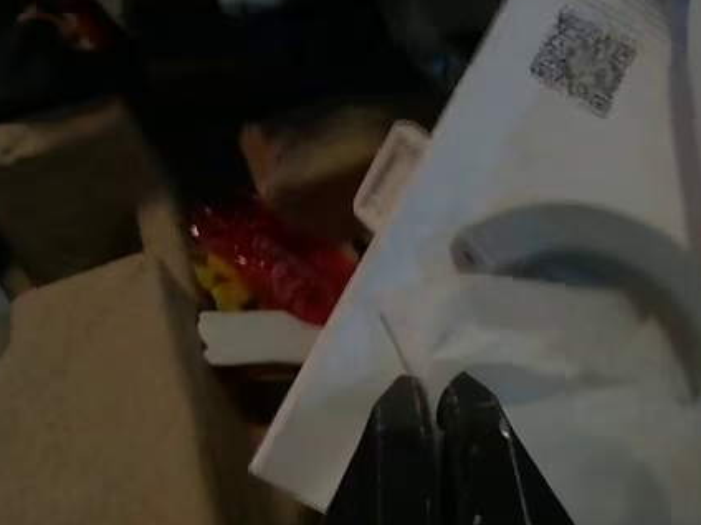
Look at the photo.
(1) For my depth test, please say which of the surface at (587, 32) and the surface at (462, 418) is the farther object.
A) the surface at (462, 418)
B) the surface at (587, 32)
Solution: B) the surface at (587, 32)
(2) What's the spatial distance between the surface at (462, 418) and the surface at (66, 156)?
A) 25.3 centimetres
B) 12.7 centimetres
C) 6.4 centimetres
Solution: B) 12.7 centimetres
(3) What's the spatial distance between the surface at (379, 481) and the surface at (366, 332)?
A) 4.3 centimetres
B) 2.2 centimetres
C) 8.3 centimetres
D) 1.2 centimetres
Solution: A) 4.3 centimetres
(4) What is the distance between the camera and the surface at (379, 481)?
A) 14.4 centimetres
B) 2.2 centimetres
C) 7.7 centimetres
D) 4.1 centimetres
Solution: C) 7.7 centimetres
(5) How far is the surface at (293, 164) located from the surface at (30, 154)?
A) 3.9 centimetres
B) 6.5 centimetres
Solution: B) 6.5 centimetres
(6) Which is closer to the camera if you compare the surface at (366, 332) and the surface at (66, 156)?
A) the surface at (366, 332)
B) the surface at (66, 156)
Solution: A) the surface at (366, 332)
